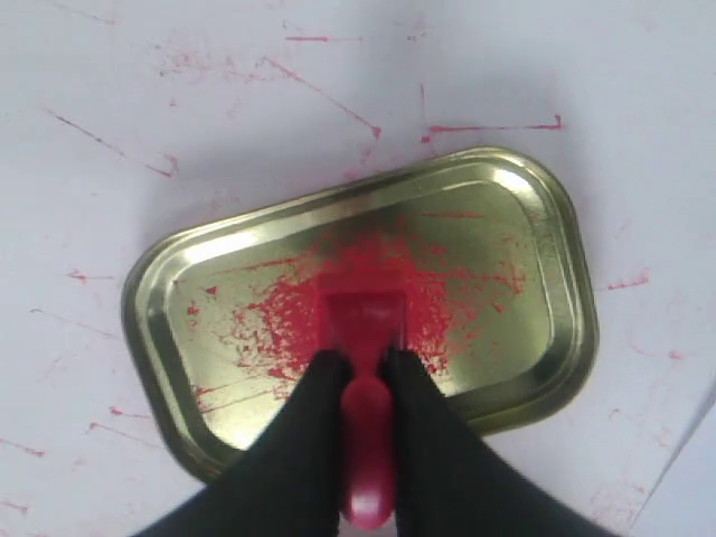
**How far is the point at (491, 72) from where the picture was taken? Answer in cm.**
I'd say 16.4cm.

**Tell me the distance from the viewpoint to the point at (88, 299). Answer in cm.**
Looks like 17.2cm.

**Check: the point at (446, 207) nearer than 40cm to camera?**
yes

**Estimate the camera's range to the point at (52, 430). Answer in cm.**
That's 17.9cm.

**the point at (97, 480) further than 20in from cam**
no

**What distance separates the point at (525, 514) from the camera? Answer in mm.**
Roughly 63mm.

